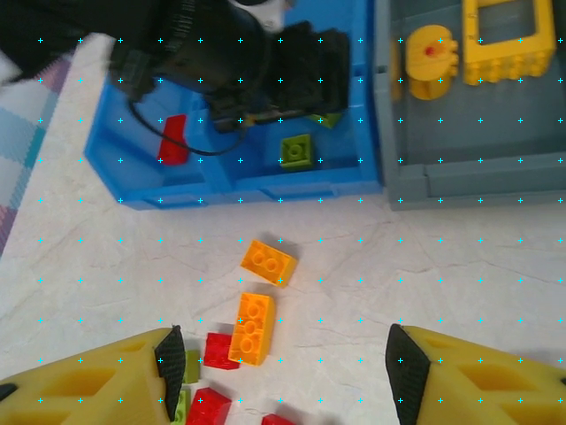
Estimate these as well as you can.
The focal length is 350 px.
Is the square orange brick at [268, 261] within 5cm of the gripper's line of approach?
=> no
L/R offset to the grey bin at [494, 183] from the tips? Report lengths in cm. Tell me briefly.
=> Close to 15.4cm to the right.
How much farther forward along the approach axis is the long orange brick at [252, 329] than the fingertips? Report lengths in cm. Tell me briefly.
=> About 17.9cm.
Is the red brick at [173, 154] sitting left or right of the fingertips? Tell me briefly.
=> Left, as far as I can tell.
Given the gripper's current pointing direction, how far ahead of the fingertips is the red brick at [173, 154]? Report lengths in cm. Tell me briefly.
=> 36.6cm.
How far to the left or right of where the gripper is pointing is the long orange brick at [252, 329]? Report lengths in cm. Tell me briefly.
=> Best guess: 2.7cm to the left.
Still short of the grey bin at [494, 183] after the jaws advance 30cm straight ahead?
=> no
